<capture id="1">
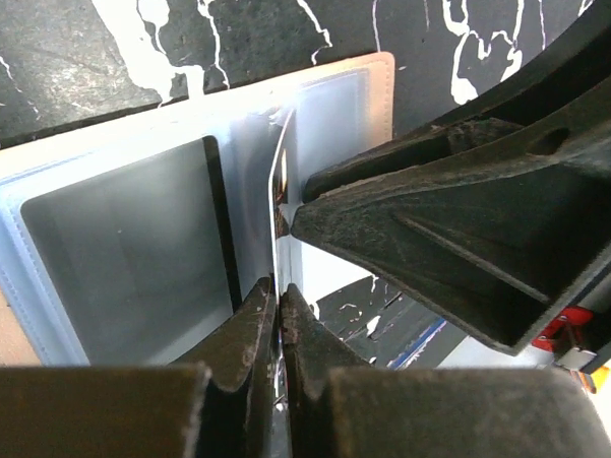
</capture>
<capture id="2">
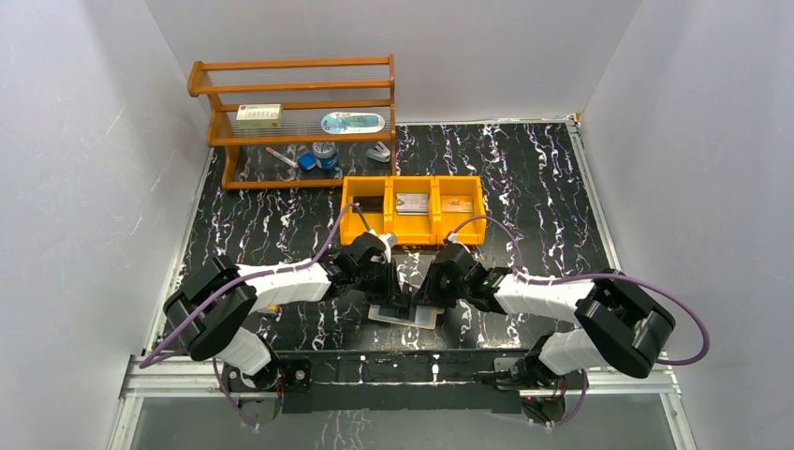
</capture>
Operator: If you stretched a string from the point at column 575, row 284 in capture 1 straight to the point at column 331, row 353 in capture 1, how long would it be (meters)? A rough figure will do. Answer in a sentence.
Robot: It's about 0.07m.
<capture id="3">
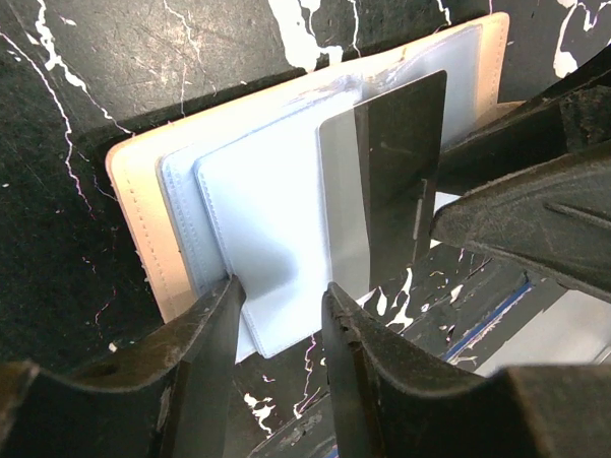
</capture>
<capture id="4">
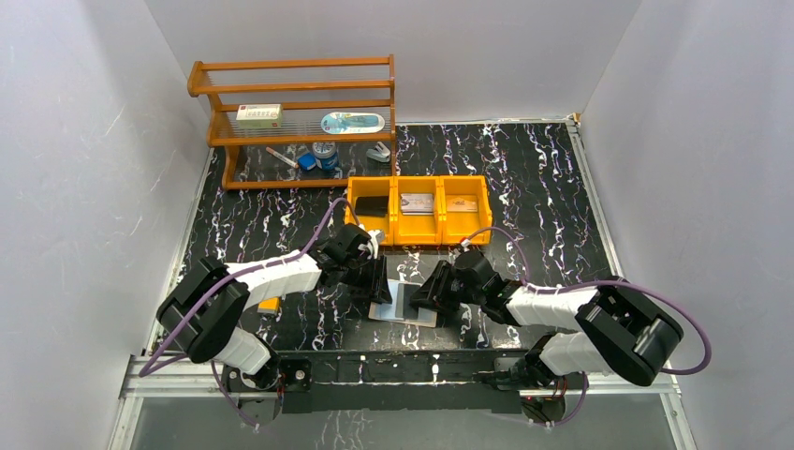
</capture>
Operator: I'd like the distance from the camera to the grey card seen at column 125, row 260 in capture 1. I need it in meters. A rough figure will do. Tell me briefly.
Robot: About 0.13m from the camera.
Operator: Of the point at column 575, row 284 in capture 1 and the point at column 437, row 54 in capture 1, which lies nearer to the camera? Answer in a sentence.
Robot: I'd say the point at column 575, row 284 in capture 1.
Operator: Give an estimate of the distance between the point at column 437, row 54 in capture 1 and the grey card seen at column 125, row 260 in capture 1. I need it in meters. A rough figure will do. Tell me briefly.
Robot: Close to 0.16m.
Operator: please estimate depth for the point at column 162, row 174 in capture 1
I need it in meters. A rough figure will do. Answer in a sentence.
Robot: The depth is 0.13m.
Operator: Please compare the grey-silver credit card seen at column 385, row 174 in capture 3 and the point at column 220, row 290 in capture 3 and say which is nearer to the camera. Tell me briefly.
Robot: the point at column 220, row 290 in capture 3
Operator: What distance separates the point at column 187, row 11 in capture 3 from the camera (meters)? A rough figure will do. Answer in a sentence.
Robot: It's 0.11m away.
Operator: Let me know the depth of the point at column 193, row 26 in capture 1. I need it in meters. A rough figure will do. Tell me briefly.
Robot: About 0.12m from the camera.
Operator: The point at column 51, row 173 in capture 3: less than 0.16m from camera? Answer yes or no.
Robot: Yes
